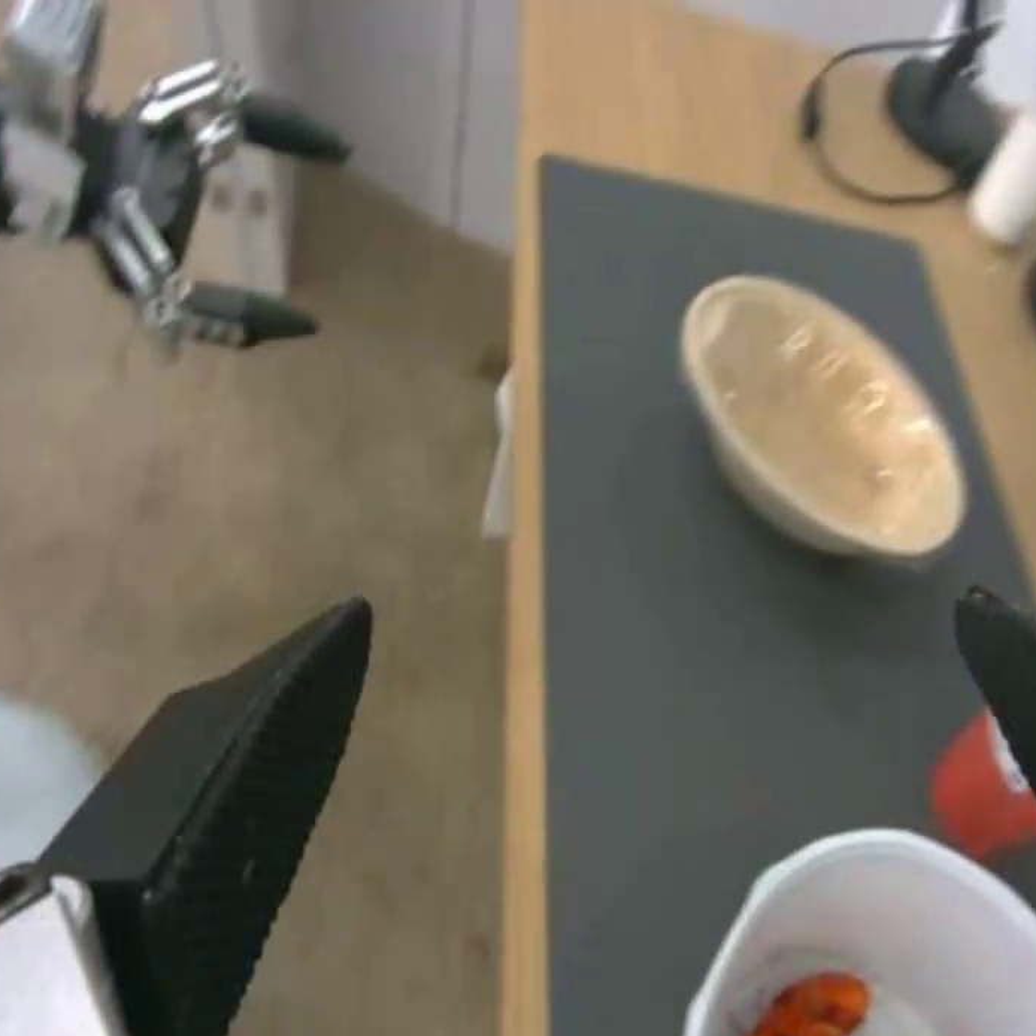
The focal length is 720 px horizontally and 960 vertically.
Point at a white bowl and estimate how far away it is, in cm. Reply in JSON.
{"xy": [827, 435], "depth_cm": 55.2}
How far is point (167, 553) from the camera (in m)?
1.250
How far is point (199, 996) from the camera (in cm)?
7.7
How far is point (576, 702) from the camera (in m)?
0.439
